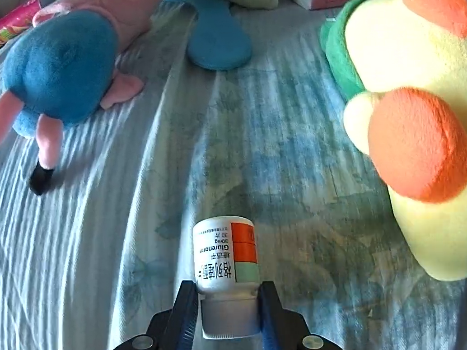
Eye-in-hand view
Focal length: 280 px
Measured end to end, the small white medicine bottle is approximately 5.0 centimetres.
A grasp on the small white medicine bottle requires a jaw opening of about 2.6 centimetres.
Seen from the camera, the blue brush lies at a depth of 20.4 centimetres.
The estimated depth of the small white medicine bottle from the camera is 10.6 centimetres.
